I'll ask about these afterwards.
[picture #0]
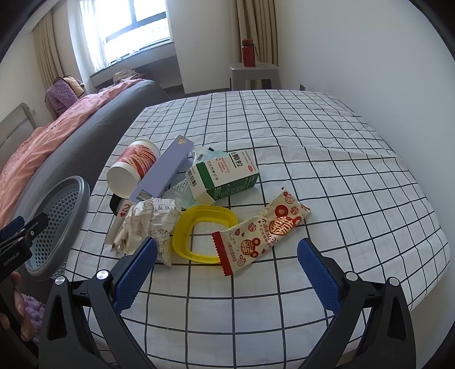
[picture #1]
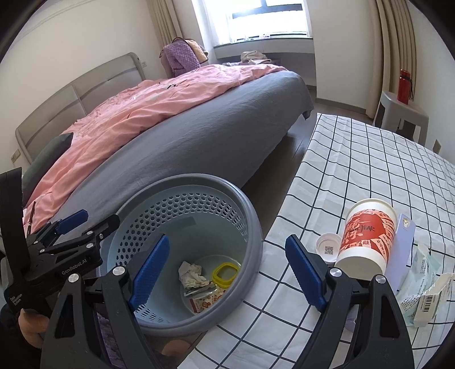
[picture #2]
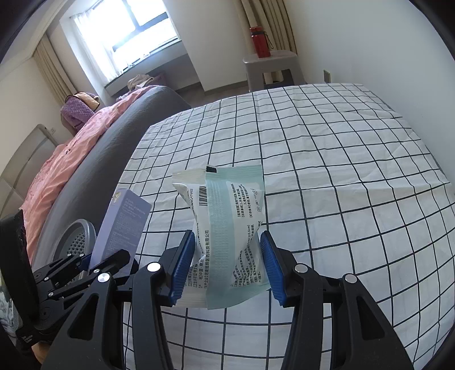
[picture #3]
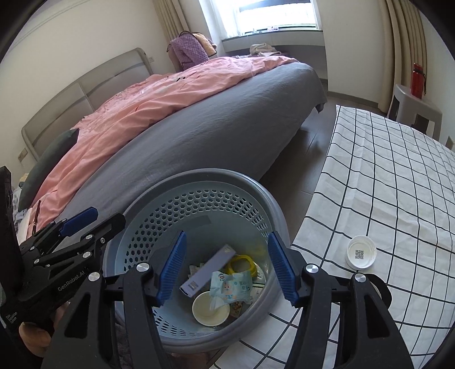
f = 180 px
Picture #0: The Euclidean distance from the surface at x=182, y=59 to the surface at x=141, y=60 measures 617 mm.
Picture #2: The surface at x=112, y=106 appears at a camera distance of 853 mm.
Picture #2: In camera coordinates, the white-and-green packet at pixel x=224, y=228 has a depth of 105 mm.
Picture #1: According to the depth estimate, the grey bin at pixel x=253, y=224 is 203 mm from the camera.
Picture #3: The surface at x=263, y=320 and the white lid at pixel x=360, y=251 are 130 mm apart.
